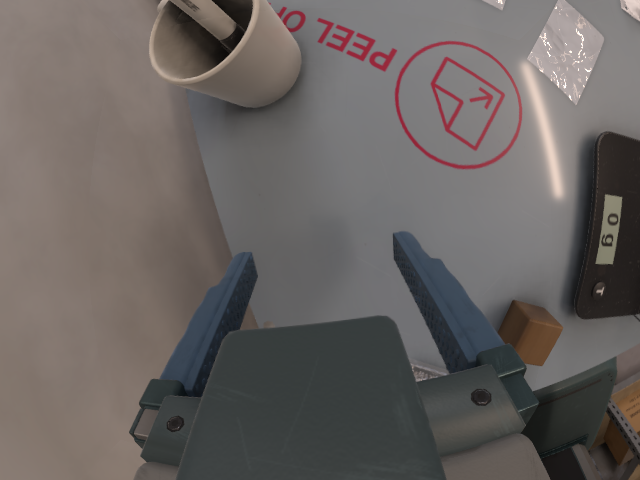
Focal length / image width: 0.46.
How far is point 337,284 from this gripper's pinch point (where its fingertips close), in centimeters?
8.7

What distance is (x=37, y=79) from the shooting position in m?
0.293

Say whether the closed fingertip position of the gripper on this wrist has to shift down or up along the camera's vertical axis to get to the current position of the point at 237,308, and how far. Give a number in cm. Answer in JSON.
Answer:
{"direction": "down", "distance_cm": 2.2}

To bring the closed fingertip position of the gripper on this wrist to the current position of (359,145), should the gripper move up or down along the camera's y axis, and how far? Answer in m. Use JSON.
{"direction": "up", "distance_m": 0.082}

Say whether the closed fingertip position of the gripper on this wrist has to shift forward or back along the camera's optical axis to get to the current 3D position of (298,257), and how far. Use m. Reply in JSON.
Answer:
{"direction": "forward", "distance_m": 0.083}

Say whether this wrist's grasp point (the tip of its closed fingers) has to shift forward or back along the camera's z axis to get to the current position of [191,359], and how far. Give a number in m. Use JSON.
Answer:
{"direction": "back", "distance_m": 0.082}

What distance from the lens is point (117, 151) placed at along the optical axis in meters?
0.493

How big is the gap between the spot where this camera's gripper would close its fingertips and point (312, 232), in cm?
7.7

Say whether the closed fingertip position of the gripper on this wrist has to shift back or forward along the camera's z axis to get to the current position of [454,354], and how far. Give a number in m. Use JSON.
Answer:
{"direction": "back", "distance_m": 0.086}

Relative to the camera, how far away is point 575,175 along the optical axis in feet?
0.595

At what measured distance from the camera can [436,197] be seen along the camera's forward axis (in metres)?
0.215

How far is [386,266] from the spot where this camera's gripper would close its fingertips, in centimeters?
8.7

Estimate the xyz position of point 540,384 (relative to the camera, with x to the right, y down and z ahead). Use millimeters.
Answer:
(236, 155, 227)

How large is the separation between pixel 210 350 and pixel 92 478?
0.480 meters

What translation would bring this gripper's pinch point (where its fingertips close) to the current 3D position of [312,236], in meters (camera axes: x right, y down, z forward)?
(-0.008, -0.012, 0.076)

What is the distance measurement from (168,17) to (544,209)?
31.7 cm

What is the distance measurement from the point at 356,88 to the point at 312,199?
9.7 cm

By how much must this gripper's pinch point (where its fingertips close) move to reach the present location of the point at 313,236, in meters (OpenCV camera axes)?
(-0.007, -0.012, 0.075)

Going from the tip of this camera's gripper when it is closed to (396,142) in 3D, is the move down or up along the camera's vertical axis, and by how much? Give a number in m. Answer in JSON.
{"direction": "up", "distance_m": 0.083}

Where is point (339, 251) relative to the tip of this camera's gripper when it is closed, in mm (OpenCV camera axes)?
(14, 1, 74)
